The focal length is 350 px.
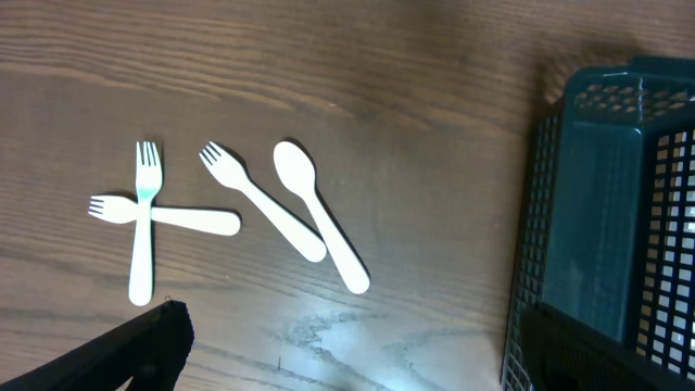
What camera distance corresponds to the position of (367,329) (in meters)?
0.34

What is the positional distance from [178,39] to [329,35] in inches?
6.17

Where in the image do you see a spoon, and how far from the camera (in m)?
(337, 244), 0.338 m

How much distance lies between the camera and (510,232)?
33.2 centimetres

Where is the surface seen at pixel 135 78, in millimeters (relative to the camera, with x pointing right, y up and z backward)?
(-222, 122, -361)

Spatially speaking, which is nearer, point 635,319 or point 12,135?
point 635,319

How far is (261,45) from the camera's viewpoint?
0.35 m

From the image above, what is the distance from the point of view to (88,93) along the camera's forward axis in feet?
1.19

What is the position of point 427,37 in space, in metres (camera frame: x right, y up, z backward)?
(0.076, 0.155, -0.344)

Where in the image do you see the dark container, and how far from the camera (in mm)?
[608, 217], 323 mm

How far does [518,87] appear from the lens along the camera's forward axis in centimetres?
33.6

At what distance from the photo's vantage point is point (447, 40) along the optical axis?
0.34 metres

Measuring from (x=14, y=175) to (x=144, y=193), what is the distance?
0.485ft

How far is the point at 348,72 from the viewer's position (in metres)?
0.35

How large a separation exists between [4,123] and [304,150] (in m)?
0.32

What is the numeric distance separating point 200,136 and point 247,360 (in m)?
0.23

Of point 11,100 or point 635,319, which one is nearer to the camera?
point 635,319

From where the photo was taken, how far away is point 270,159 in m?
0.35
